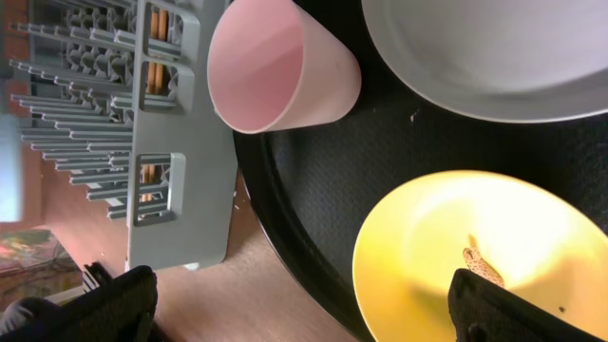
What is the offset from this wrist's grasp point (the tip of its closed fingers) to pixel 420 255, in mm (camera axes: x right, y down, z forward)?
(77, 20, 103)

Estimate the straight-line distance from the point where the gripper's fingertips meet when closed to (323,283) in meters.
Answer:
0.165

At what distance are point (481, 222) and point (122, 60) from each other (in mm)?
459

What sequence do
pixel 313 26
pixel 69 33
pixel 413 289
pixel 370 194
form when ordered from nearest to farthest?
pixel 313 26
pixel 413 289
pixel 370 194
pixel 69 33

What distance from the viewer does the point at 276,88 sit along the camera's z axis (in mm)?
213

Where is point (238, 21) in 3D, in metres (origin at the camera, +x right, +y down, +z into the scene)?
(-0.037, -0.087, 0.180)

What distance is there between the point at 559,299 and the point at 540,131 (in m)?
0.088

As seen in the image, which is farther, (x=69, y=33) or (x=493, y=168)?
(x=69, y=33)

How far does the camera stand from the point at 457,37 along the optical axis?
0.181 meters

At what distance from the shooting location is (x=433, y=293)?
19.7cm

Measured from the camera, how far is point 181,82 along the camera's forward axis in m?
0.252

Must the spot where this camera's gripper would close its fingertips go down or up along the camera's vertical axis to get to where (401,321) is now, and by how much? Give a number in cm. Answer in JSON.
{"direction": "down", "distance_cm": 5.7}

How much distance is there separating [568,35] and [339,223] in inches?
6.92

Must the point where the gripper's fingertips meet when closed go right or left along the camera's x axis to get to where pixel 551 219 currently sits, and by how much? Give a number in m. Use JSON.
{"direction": "right", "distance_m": 0.121}

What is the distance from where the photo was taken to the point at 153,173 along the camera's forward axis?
0.871 feet

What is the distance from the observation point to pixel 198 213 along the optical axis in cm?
29.4

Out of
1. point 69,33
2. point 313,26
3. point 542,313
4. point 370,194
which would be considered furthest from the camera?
point 69,33

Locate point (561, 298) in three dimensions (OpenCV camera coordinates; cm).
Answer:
(13.4, 6.6, 15.8)

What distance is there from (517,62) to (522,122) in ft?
0.128

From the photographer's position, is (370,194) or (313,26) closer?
(313,26)

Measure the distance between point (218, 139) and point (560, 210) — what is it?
0.248m

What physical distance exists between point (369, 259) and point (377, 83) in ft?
0.391

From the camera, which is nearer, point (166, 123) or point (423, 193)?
point (423, 193)

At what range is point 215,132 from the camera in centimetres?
28.1

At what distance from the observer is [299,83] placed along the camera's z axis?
0.151m

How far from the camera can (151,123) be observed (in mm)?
237

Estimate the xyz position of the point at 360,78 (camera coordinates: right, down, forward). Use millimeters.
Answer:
(41, -64, 216)
